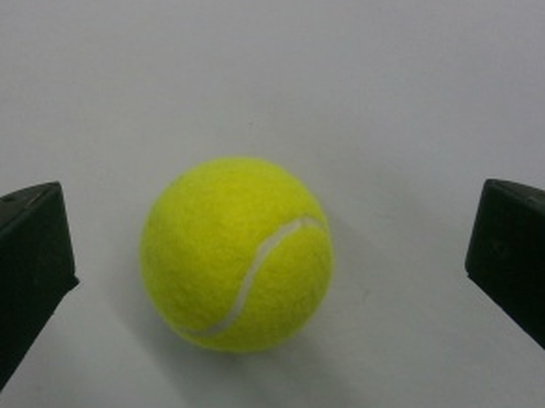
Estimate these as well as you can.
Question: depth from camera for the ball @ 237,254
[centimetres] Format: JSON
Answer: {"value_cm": 11.5}

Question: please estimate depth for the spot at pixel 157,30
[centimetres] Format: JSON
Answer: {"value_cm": 24.1}

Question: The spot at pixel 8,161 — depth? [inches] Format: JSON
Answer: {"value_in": 7.3}

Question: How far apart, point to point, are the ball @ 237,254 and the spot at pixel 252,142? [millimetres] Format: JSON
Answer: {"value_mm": 102}

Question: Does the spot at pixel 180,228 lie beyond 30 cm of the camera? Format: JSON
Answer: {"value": false}

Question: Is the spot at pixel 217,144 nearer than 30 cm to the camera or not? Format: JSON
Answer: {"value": true}

